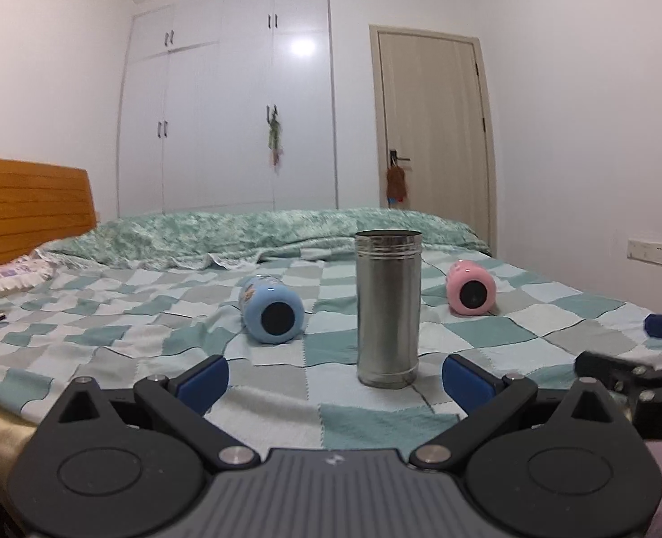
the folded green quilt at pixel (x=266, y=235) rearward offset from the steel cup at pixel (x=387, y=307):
865 mm
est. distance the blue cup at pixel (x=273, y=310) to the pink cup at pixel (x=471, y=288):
299 mm
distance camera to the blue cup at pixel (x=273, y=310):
428 mm
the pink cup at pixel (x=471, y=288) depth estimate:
491 mm
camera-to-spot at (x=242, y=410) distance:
260 mm
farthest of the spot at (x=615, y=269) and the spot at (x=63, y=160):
the spot at (x=63, y=160)
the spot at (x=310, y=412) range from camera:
245 mm
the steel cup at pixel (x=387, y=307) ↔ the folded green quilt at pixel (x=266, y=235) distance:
920 mm
